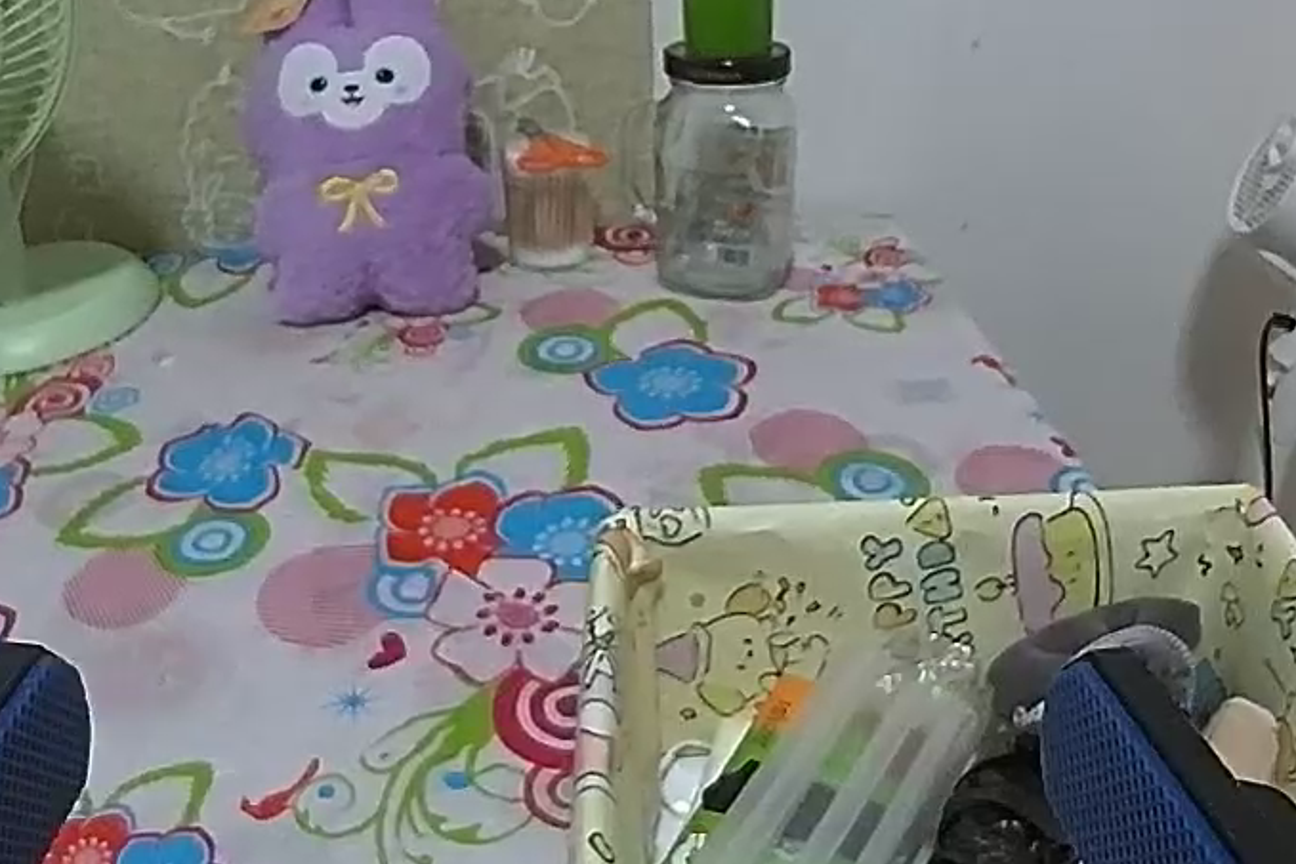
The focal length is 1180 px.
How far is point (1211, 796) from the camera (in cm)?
8.0
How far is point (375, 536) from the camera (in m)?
0.48
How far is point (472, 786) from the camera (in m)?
0.35
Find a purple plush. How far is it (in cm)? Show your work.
Pixel: (375, 210)
Opposite edges: (254, 155), (465, 134)
Span in the image = √((465 − 254)² + (155 − 134)²) = 212 px
Actual span ≈ 12.7 cm
Distance from the camera = focal length × actual span / span in the image = 1180 × 12.7 / 212 = 70.7 cm
